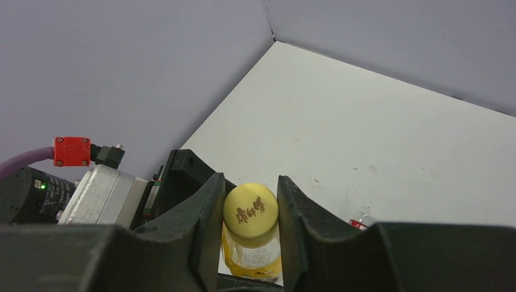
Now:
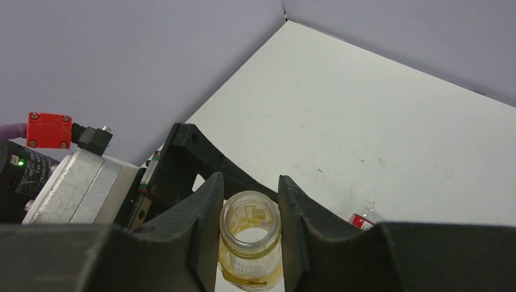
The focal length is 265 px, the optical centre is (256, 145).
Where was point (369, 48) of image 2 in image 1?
[354, 62]
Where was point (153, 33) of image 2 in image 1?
[152, 62]
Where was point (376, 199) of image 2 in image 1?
[371, 205]
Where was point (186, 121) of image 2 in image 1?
[186, 141]
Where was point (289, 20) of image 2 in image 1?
[278, 40]
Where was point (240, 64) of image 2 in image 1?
[235, 84]
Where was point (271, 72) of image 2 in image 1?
[264, 90]
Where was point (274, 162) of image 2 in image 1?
[272, 175]
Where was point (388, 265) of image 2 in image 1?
on the gripper
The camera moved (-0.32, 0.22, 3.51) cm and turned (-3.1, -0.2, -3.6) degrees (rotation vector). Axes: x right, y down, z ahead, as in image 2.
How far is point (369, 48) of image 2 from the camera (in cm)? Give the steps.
Same point in image 1: (354, 62)
Lens distortion: small
With the camera's turn undone = (354, 62) rotated by (3.1, 0.2, 3.6) degrees = (362, 52)
Shift in x = 362 − 369 = -7 px, too small to triangulate
Estimated depth ≈ 70.7 cm
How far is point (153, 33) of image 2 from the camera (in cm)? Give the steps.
Same point in image 1: (152, 62)
Lens distortion: small
With the camera's turn undone = (152, 62) rotated by (3.1, 0.2, 3.6) degrees = (157, 40)
Shift in y = 40 − 33 = 7 px, too small to triangulate
Estimated depth ≈ 57.5 cm
